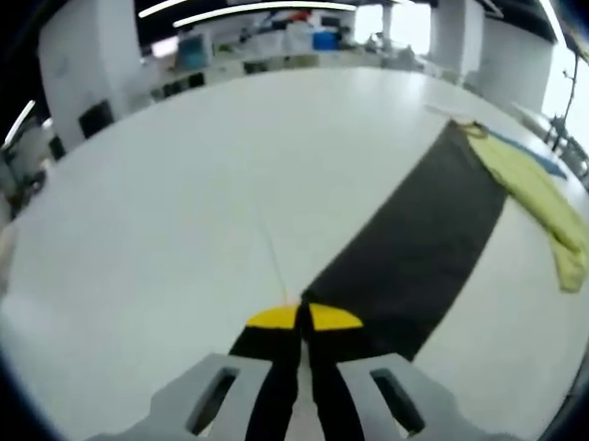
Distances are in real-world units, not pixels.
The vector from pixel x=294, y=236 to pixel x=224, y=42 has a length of 6.08m.
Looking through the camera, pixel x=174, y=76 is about 1.49m away.
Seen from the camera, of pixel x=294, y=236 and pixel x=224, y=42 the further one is pixel x=224, y=42.
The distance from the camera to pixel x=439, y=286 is 0.12m.
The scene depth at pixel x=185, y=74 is 1.50m.
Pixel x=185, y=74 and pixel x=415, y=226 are 2.27m apart.
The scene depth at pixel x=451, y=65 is 2.40m.
